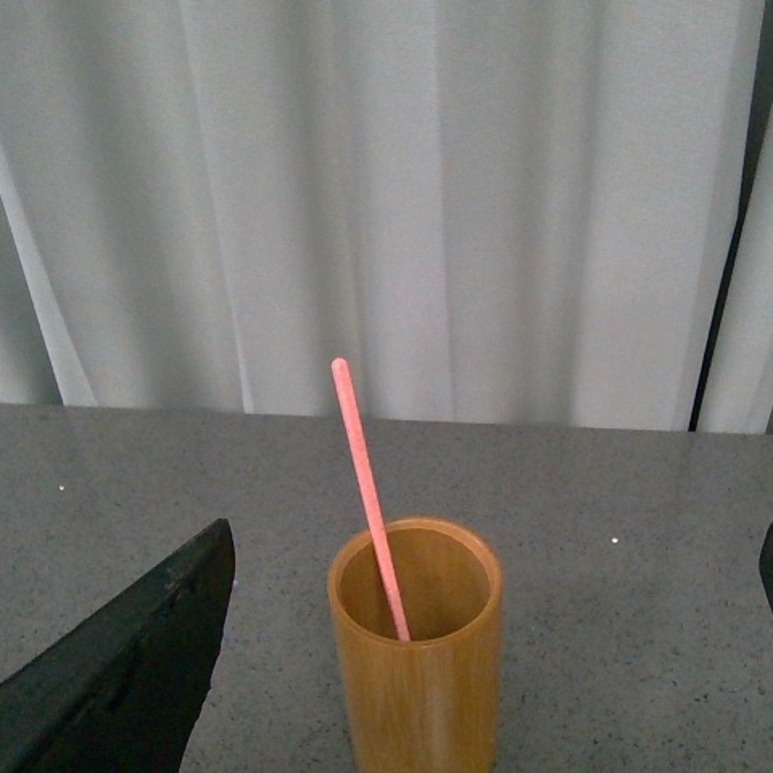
Q1. Need to align with the holder seen at (414, 686): what's my horizontal and vertical correction (m)?
A1. left 0.016 m, then down 0.170 m

Q2. Q: lateral offset of the chopstick seen at (359, 466) from the end effector's fingertips. Give it in m.
A2. left 0.043 m

Q3. How far does the hand have to reach forward to get level with the holder seen at (414, 686) (m)?
A3. about 0.094 m

